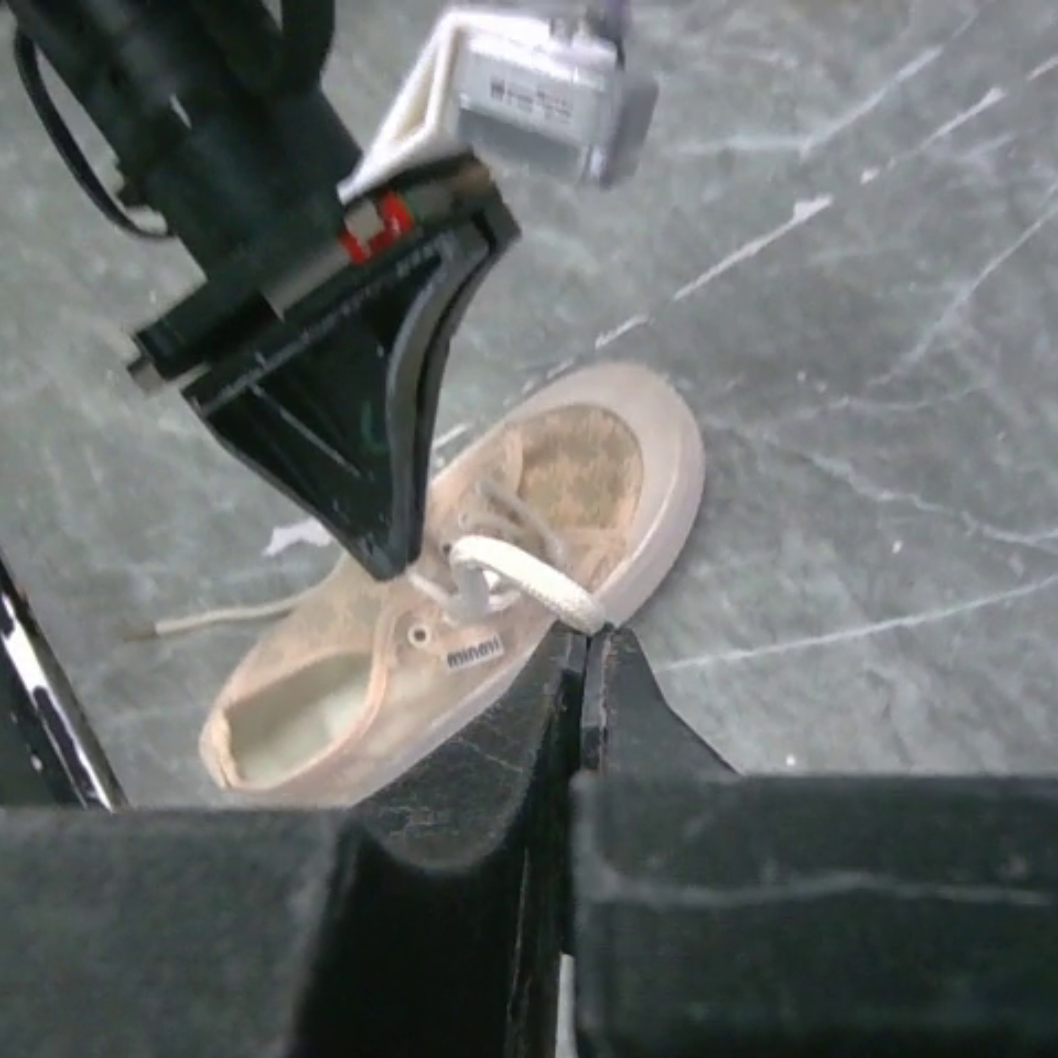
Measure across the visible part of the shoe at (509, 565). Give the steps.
Real size ≈ 22.6 cm
Endpoints: (243, 793), (690, 412)
Size in pixels = √((690 - 243)² + (793 - 412)²) = 587 px
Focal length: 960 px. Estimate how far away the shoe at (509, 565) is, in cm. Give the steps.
Distance = focal length × real size / size in pixels = 960 × 22.6 / 587 = 37.0 cm
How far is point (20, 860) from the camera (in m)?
0.033
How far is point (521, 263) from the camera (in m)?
0.480
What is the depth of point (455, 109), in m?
0.221
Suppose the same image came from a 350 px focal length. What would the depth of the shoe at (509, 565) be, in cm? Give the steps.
Distance = focal length × real size / size in pixels = 350 × 22.6 / 587 = 13.5 cm
